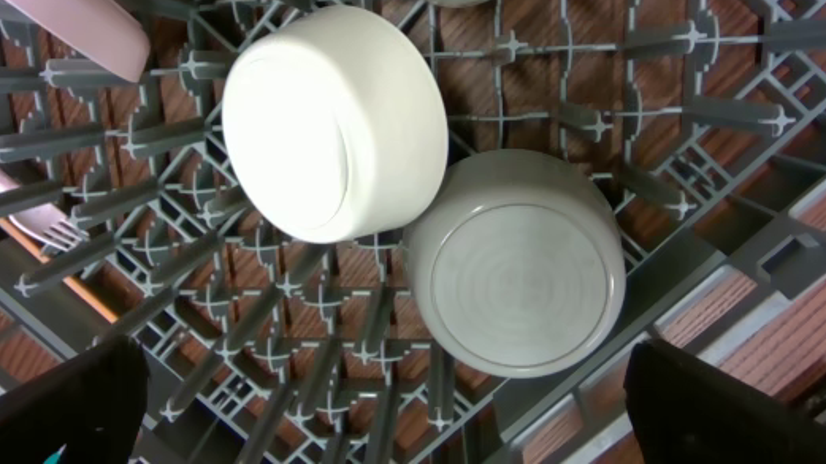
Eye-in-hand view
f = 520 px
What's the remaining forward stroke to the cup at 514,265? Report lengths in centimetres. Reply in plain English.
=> The along-axis distance from the fingertips to the cup at 514,265 works out to 13.1 centimetres.
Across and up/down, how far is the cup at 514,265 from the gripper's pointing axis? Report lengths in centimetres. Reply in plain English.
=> In the gripper's frame, pointing the fingers straight at the cup at 514,265 calls for a shift of 6.0 centimetres right and 6.7 centimetres down.
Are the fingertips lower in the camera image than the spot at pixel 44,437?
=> No.
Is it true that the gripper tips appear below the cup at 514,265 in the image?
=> Yes.
